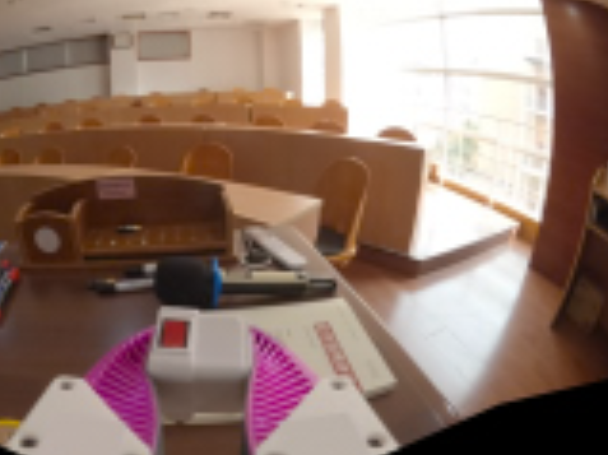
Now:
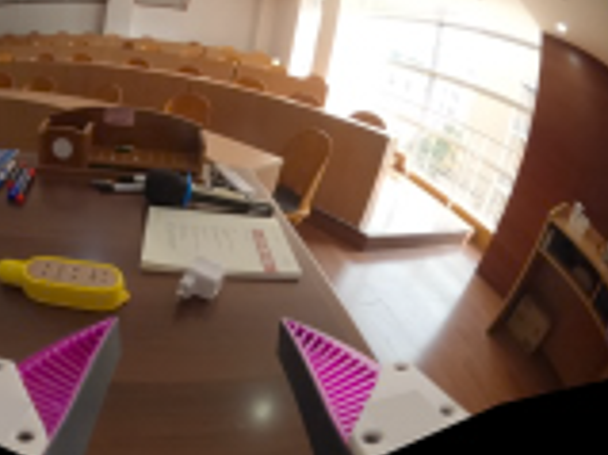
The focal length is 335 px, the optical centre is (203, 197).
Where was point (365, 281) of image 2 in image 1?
[424, 309]
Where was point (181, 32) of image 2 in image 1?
[189, 81]
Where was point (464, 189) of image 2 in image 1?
[501, 184]
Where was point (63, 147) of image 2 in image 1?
[48, 238]
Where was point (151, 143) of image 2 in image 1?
[161, 216]
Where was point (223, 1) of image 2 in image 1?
[224, 43]
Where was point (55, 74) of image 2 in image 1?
[65, 143]
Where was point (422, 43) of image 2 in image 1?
[429, 43]
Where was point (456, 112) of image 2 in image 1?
[478, 106]
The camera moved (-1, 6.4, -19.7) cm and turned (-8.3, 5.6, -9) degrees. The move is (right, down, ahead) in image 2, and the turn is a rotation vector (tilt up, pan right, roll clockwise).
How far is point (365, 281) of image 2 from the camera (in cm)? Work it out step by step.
Same point in image 1: (424, 309)
Lens distortion: too large to triangulate
Depth ≈ 218.6 cm
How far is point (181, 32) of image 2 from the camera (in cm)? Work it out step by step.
Same point in image 1: (189, 81)
Lens distortion: too large to triangulate
Depth ≈ 655.7 cm
